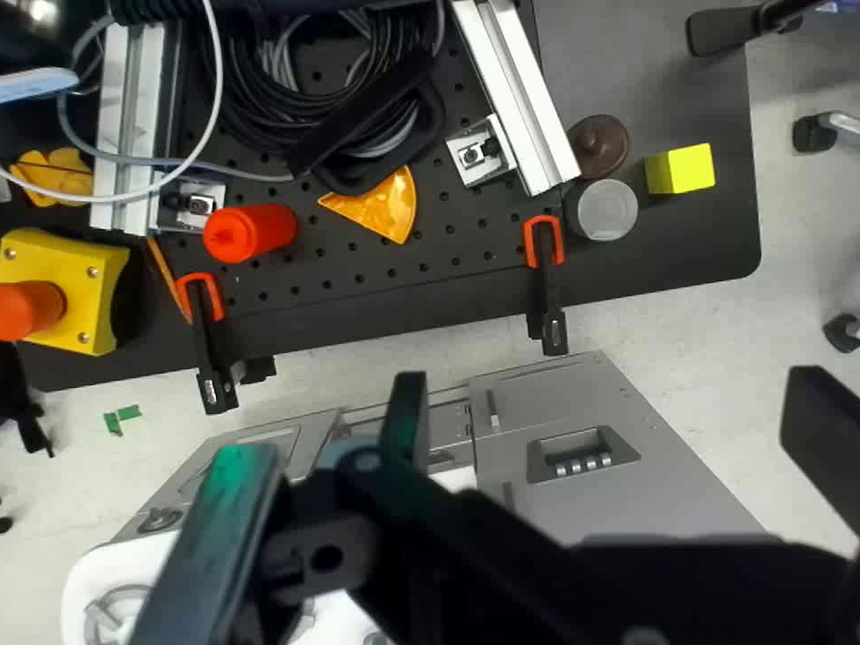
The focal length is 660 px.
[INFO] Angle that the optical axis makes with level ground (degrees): 75°
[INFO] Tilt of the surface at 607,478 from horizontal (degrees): 87°
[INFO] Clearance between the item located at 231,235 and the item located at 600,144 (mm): 213 mm
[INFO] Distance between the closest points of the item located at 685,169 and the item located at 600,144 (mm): 18 mm
